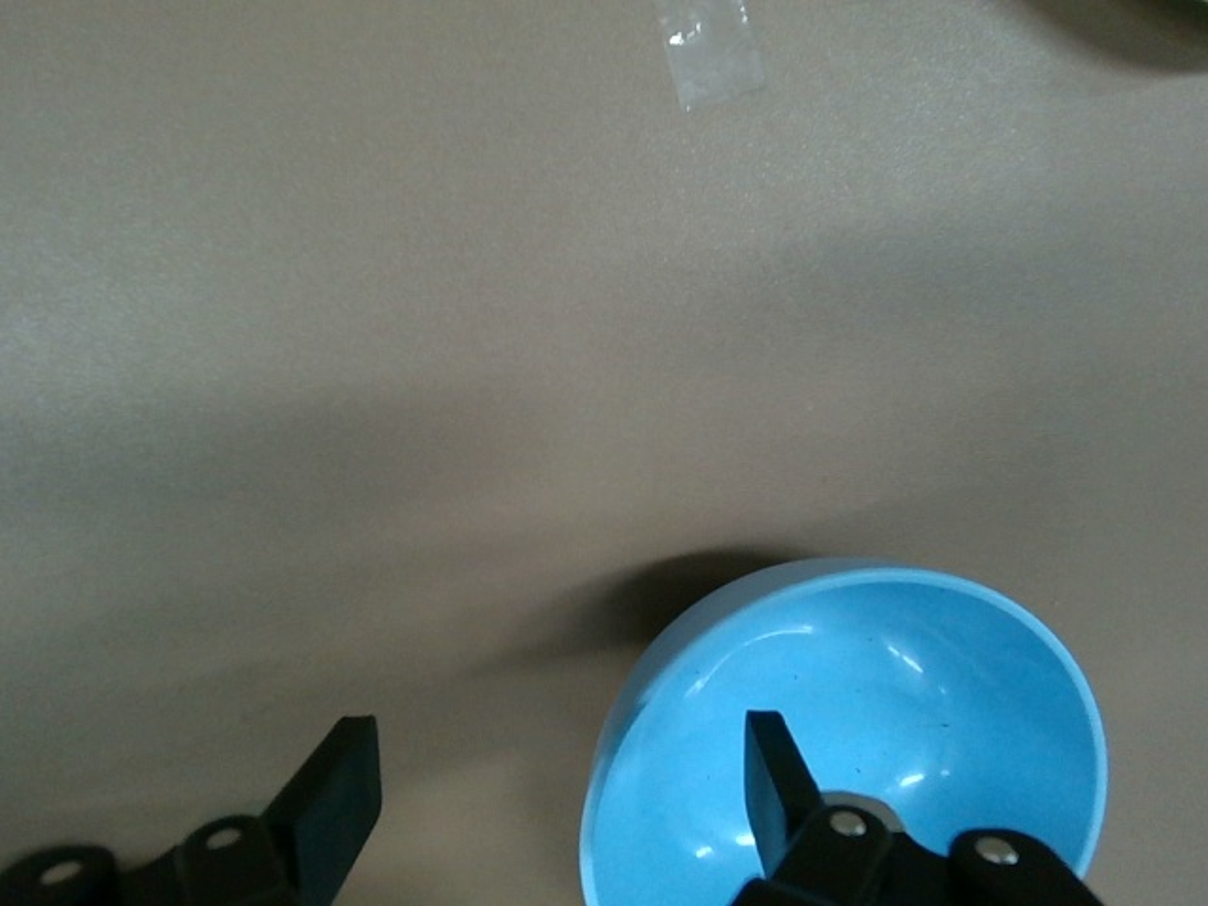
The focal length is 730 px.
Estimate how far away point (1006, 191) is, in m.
0.205
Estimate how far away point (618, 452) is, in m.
0.206
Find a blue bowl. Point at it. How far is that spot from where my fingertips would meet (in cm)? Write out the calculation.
Where the fingertips would meet: at (563, 737), depth: about 16.4 cm
Blue bowl: at (929, 699), depth: about 21.4 cm
Ahead = object depth - fingertip depth = 21.4 - 16.4 = 5.0 cm
Right of the fingertips: about 10.5 cm
Down from the fingertips: about 0.8 cm
Distance = sqrt(ahead^2 + right^2 + down^2) = sqrt(5.0^2 + 10.5^2 + 0.8^2) = 11.7 cm
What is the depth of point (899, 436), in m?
0.216
